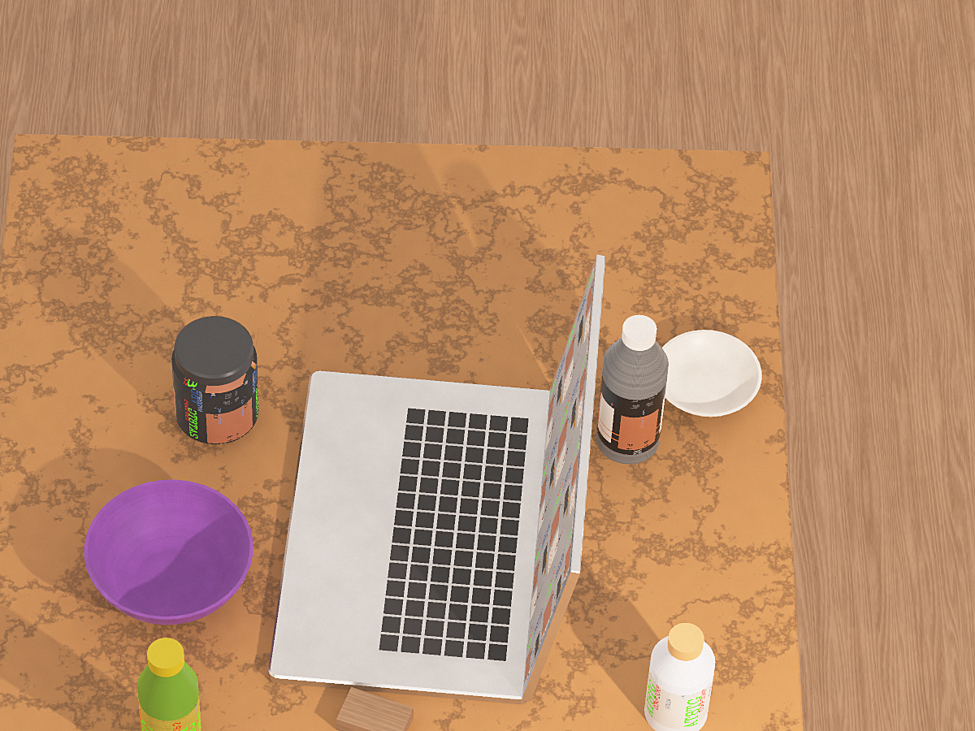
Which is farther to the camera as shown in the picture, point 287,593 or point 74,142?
point 74,142

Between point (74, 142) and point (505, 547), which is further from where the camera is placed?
point (74, 142)

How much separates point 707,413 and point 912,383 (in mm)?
1006

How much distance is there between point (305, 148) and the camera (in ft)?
11.407

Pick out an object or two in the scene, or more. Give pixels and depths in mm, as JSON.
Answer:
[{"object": "block", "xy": [373, 713], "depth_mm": 3071}, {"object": "bowl", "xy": [711, 373], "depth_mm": 3322}]

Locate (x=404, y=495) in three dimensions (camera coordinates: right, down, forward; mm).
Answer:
(-75, 117, 3216)

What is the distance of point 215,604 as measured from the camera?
10.156 ft

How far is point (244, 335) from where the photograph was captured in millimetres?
3205

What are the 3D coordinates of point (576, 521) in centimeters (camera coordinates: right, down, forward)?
(7.4, 12.9, 296.1)

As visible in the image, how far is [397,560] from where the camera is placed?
3174 millimetres

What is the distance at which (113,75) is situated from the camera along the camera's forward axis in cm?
449.9

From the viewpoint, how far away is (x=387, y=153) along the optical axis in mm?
3476

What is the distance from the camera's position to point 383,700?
3.079m

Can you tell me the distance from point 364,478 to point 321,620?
156mm

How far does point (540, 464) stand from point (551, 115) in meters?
1.303

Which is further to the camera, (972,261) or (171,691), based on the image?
(972,261)

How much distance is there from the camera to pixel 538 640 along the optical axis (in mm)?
3051

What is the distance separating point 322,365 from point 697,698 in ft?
1.694
